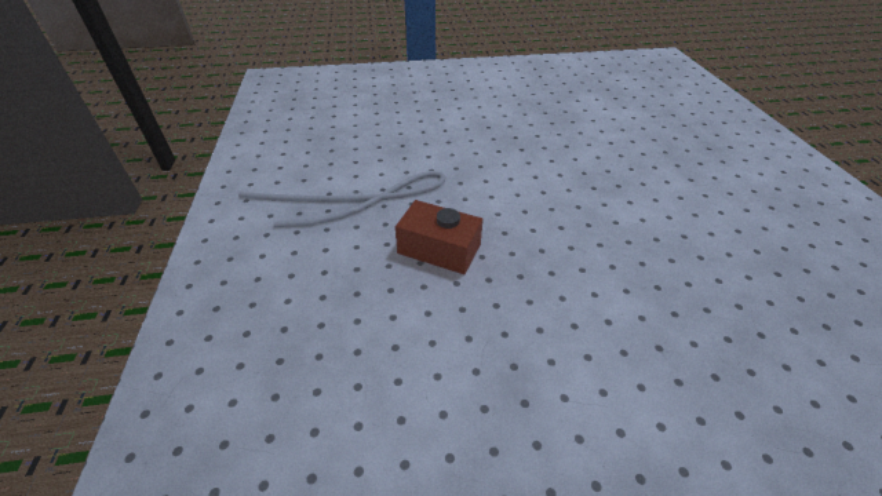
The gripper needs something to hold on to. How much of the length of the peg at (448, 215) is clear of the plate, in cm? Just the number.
0.6
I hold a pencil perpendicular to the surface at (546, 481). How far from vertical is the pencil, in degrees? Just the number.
0
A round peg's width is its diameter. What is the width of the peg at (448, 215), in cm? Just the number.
2.1
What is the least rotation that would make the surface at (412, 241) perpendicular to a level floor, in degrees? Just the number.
0
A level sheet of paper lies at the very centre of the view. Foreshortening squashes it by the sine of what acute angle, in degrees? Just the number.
45
